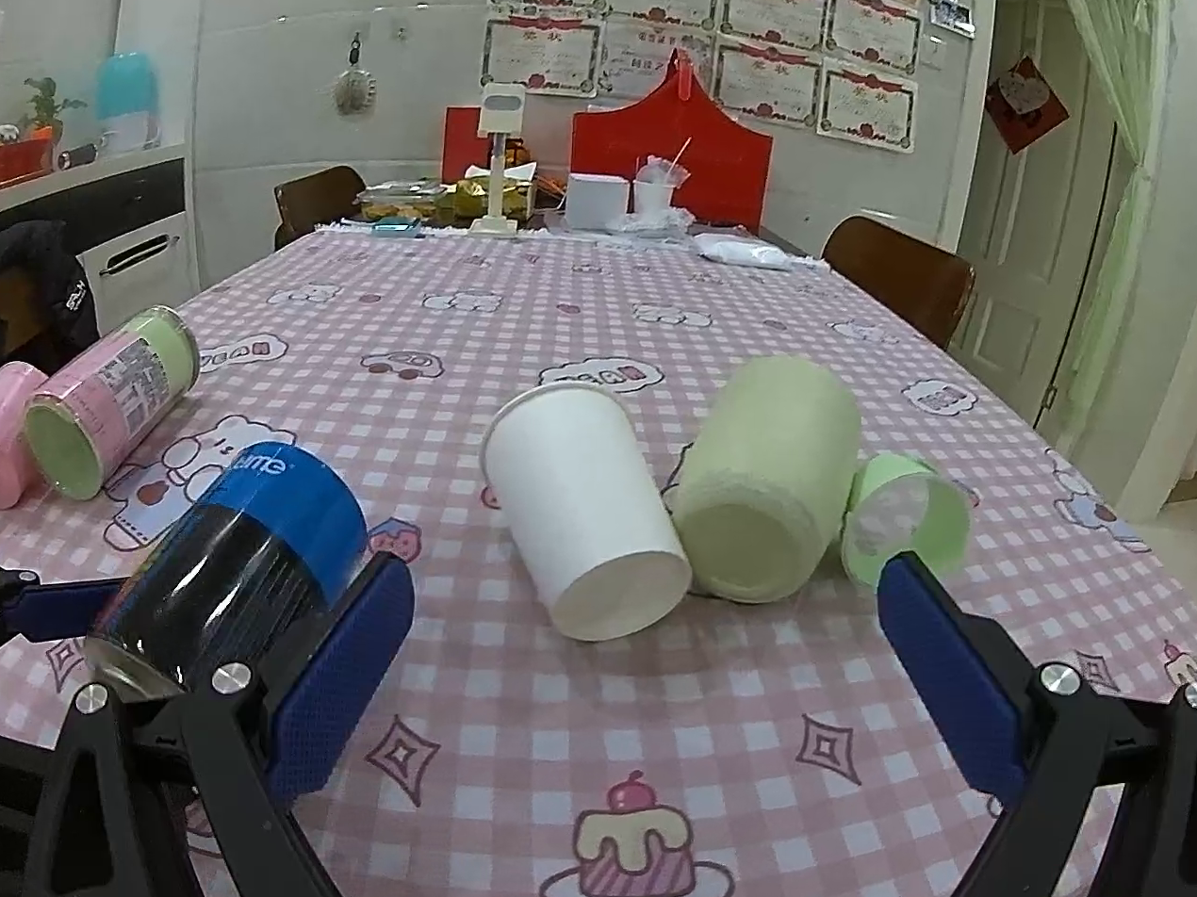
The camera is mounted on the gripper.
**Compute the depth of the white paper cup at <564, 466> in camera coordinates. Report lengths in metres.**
0.214 metres

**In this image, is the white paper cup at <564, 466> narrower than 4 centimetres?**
no

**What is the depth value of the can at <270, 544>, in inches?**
5.8 inches

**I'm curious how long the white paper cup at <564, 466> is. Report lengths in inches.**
4.2 inches

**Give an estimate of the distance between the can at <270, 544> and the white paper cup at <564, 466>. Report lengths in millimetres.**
109 millimetres

